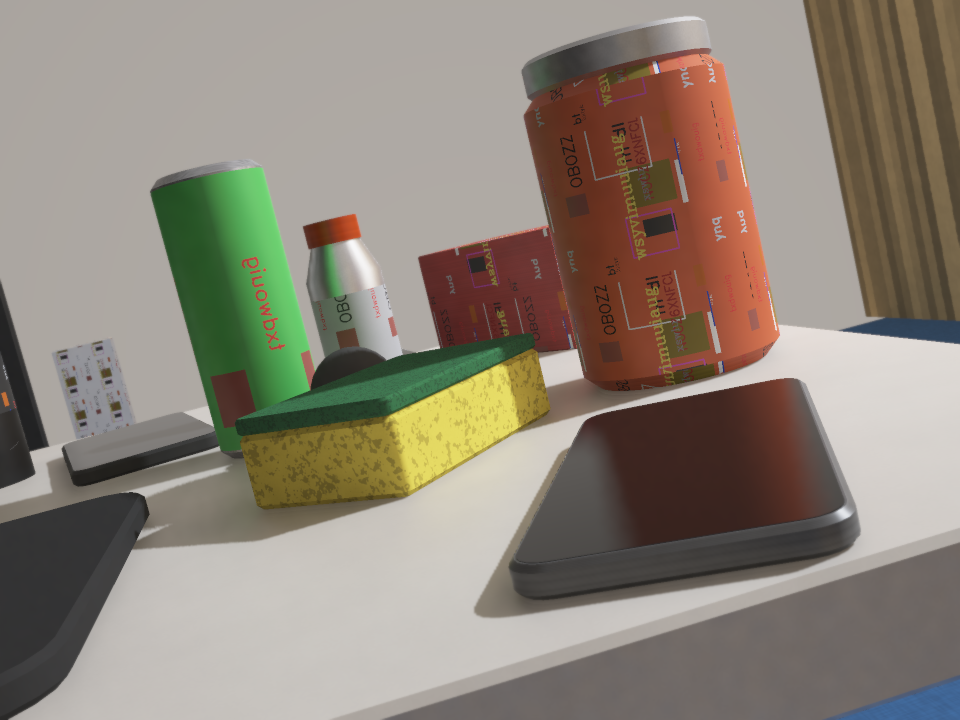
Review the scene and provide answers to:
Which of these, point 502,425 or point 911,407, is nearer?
point 911,407

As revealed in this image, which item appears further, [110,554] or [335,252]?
[335,252]

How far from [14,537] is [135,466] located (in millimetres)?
158

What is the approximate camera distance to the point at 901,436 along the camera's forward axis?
29.1 centimetres

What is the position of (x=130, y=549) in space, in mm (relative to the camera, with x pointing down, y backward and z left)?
(63, -368, 116)

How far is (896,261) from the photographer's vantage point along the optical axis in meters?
5.27

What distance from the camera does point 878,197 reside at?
5.28m

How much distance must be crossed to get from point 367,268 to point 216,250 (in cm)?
11.7

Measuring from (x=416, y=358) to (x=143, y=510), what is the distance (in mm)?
119

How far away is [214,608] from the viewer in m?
0.29

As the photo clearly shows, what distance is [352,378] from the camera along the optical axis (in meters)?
0.43

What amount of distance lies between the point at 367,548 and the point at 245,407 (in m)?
0.22

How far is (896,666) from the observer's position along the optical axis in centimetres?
21.6

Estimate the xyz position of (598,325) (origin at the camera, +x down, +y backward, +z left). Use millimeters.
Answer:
(-14, -447, -48)

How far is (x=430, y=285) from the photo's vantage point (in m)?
0.70

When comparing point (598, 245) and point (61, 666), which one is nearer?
point (61, 666)

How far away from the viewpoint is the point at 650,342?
434 millimetres
